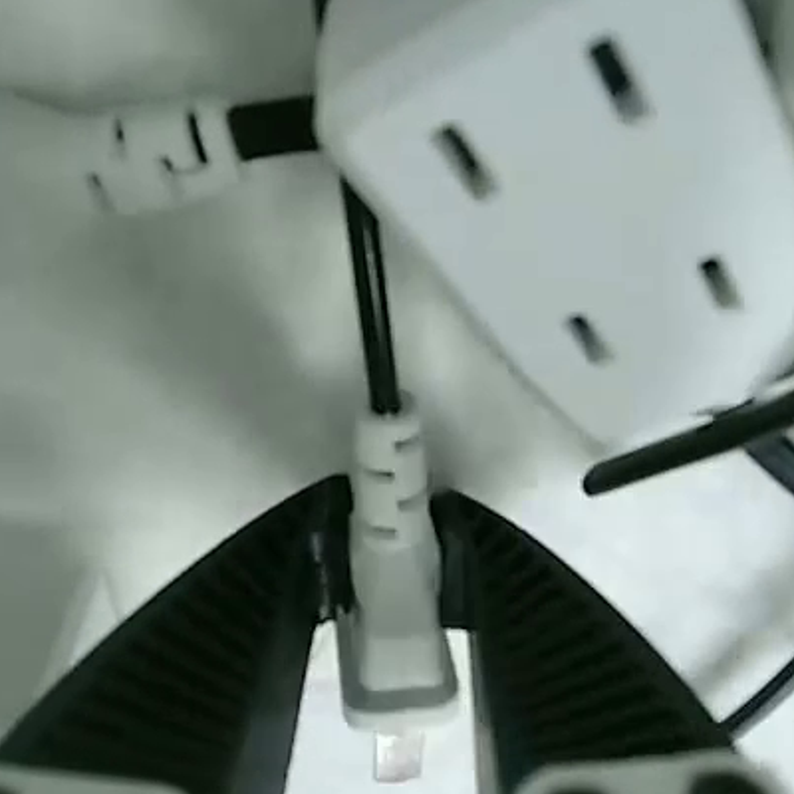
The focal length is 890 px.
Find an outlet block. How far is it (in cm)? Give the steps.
Pixel: (570, 167)
Edge pixels: (402, 233), (775, 98)
Size in pixels = √((775 - 402)² + (233 - 98)²) = 397 px
Real size ≈ 2.9 cm
Depth = focal length × real size / size in pixels = 890 × 2.9 / 397 = 6.5 cm
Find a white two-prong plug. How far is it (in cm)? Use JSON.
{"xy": [388, 632], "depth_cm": 11.3}
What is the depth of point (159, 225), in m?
0.100
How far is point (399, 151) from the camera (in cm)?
6.6
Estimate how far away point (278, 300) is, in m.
0.105
